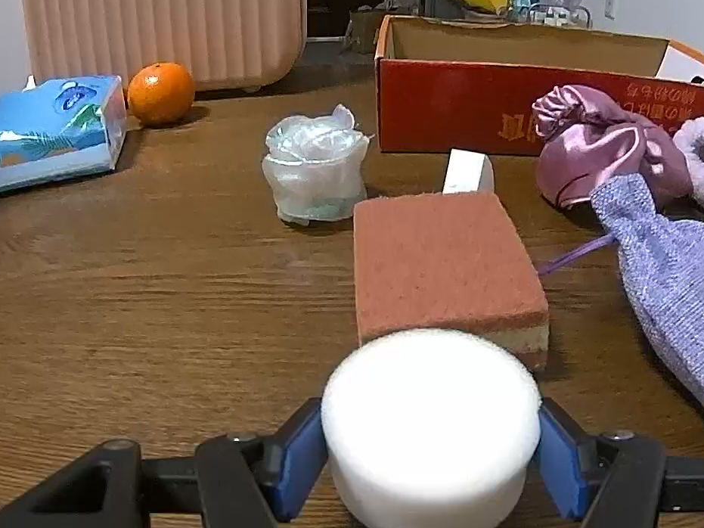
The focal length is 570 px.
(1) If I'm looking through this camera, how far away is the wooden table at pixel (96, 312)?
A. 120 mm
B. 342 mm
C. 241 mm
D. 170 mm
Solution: C.
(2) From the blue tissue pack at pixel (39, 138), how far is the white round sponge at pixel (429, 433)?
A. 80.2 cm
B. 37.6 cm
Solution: B.
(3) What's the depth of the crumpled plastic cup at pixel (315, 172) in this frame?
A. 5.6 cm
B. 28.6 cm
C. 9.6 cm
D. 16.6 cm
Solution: B.
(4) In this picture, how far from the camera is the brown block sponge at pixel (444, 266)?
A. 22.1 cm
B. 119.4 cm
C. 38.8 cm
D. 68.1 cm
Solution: A.
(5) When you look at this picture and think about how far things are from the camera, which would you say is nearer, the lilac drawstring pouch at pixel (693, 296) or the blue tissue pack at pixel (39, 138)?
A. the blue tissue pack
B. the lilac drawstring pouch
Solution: B.
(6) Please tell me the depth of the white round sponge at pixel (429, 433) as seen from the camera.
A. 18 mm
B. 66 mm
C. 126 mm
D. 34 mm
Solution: C.
